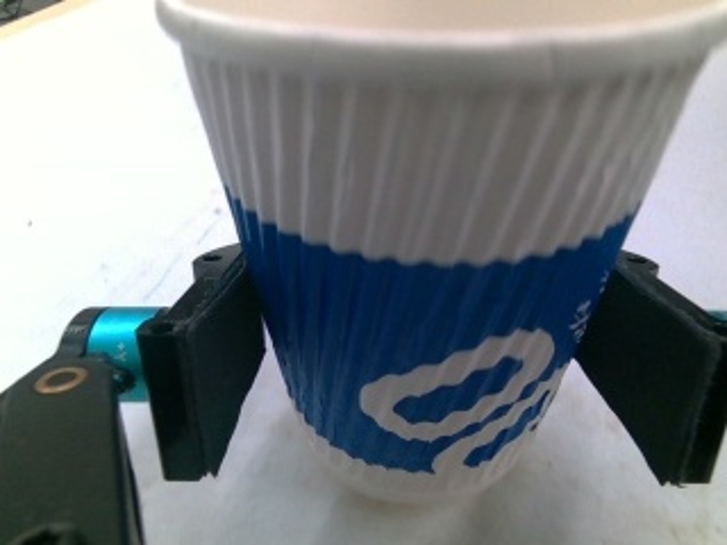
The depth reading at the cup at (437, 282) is 0.055 metres.
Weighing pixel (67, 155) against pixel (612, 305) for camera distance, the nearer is pixel (612, 305).
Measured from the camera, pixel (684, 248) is 0.166 metres away.
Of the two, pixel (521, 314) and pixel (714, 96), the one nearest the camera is pixel (521, 314).
